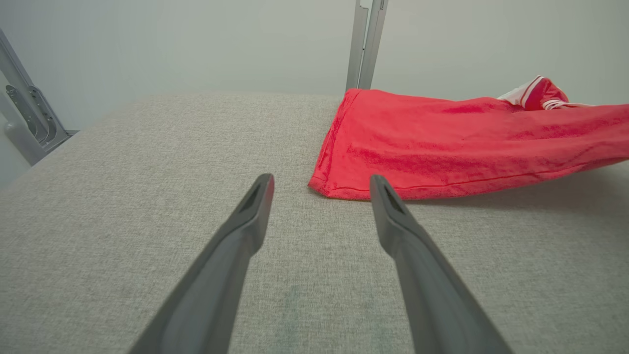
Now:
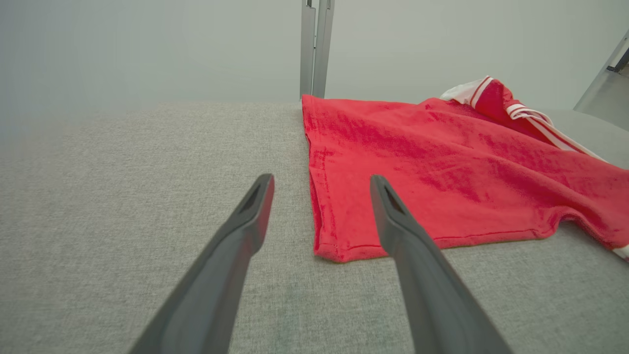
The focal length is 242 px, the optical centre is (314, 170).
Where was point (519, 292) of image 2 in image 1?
[575, 278]
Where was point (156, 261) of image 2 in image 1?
hidden
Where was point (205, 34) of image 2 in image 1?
[262, 32]
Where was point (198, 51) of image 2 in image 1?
[255, 48]
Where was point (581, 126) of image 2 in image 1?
out of view
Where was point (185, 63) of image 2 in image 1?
[242, 58]
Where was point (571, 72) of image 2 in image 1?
out of view
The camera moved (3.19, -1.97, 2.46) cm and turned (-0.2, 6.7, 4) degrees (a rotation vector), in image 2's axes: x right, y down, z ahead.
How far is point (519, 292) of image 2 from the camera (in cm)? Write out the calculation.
In image 1: (575, 278)
Lens distortion: too large to triangulate
Estimated depth ≈ 16.2 cm
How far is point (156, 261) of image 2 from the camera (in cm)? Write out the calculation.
In image 1: hidden, so can't triangulate
Estimated depth ≈ 16.0 cm
